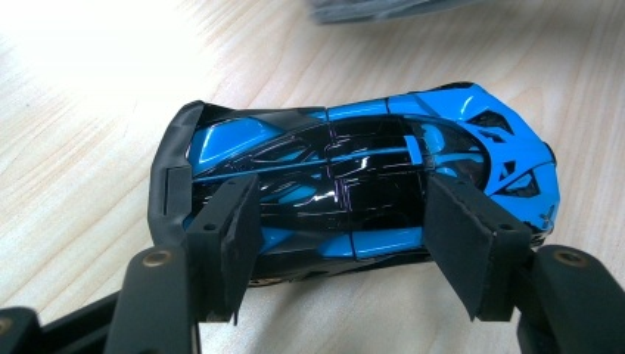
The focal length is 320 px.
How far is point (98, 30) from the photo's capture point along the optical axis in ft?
0.63

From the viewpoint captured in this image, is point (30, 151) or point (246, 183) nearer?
point (246, 183)

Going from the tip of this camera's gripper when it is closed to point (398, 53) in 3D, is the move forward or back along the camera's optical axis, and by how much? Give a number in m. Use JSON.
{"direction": "forward", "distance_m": 0.061}

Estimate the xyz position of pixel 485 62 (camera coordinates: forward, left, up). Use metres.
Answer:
(0.170, -0.092, 0.061)

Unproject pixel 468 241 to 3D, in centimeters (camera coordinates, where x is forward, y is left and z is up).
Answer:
(7.1, -3.5, -1.4)

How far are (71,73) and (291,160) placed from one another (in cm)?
15.1

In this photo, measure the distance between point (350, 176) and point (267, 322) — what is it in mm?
62

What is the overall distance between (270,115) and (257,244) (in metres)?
0.06

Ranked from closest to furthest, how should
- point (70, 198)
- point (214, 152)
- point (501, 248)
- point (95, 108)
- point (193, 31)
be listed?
1. point (501, 248)
2. point (214, 152)
3. point (70, 198)
4. point (95, 108)
5. point (193, 31)

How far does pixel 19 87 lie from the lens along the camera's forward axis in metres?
0.17

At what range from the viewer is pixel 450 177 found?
3.45 inches

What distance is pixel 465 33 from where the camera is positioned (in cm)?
18.0

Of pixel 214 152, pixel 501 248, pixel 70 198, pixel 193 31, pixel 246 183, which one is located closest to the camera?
pixel 501 248

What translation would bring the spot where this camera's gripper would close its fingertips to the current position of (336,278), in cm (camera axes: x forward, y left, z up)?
(1.1, 0.0, -3.2)

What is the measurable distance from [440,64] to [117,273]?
18.2cm

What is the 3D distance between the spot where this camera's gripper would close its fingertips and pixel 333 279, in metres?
0.03

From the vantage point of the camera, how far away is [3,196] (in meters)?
0.14

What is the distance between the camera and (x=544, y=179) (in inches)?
4.67

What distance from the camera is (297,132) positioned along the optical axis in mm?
120

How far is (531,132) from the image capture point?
127mm

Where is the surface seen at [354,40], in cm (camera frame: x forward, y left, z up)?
(18.0, -2.4, 7.7)

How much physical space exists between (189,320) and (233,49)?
0.535ft

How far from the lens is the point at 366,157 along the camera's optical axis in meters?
0.11

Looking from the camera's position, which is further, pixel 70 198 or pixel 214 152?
pixel 70 198

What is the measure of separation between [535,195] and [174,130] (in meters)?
0.13

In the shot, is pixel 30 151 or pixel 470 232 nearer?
pixel 470 232

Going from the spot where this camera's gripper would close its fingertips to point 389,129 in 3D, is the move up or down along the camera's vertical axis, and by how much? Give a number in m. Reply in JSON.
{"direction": "up", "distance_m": 0.026}
